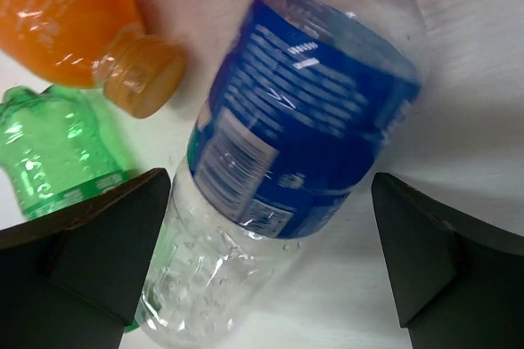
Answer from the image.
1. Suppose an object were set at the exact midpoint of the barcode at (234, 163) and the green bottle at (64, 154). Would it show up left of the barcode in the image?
Yes
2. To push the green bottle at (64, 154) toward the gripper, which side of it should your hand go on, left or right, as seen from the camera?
Left
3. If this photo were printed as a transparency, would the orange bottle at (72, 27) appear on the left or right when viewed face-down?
Right
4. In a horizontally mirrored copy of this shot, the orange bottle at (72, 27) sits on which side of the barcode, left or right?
Right
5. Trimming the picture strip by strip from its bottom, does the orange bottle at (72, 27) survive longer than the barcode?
Yes
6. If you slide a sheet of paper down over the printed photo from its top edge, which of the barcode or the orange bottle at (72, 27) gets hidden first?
The orange bottle
